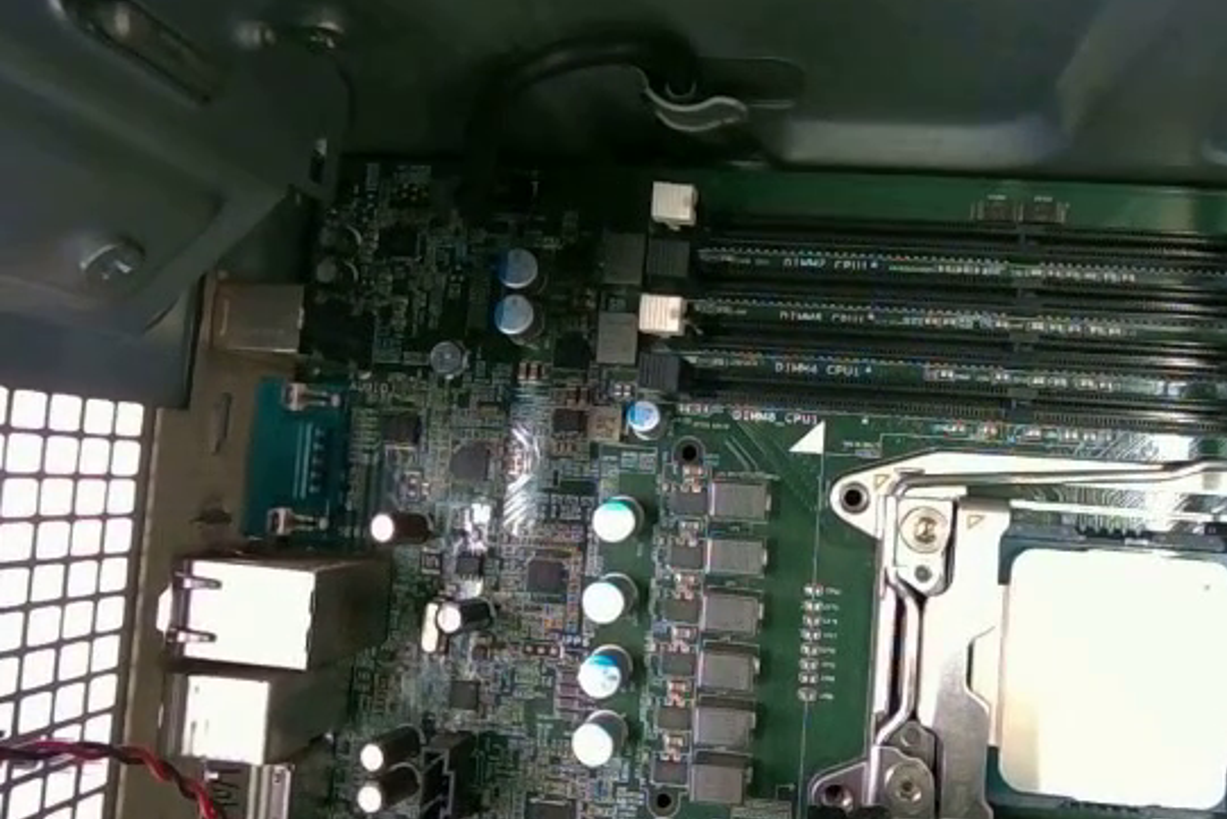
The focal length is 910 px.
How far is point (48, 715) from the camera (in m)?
0.134
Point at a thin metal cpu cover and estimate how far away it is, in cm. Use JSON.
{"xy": [899, 659], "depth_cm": 16.4}
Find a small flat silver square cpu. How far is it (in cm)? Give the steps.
Pixel: (1130, 663)
Opposite edges: (1117, 806), (1139, 551)
Size in the image = sqrt((1139 - 1117)**2 + (806 - 551)**2) = 256 px
Real size ~ 4.4 cm
Depth = focal length * real size / size in the image = 910 * 4.4 / 256 = 15.6 cm
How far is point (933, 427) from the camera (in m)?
0.169
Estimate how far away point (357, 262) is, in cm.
18.3
